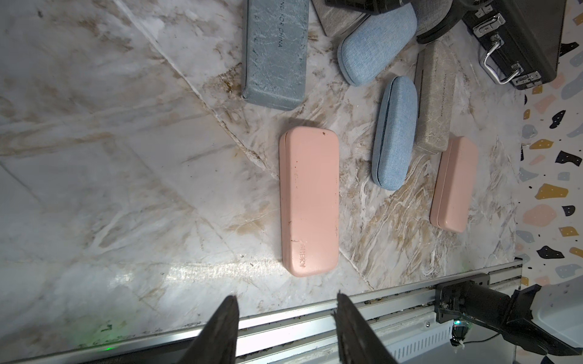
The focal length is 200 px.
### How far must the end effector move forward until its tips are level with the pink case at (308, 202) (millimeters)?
About 136 mm.

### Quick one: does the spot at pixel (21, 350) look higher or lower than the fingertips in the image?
Lower.

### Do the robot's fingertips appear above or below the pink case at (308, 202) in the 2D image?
Below.

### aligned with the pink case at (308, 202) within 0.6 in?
Nope.

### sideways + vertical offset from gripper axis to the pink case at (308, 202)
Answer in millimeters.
Right by 24 mm, down by 30 mm.

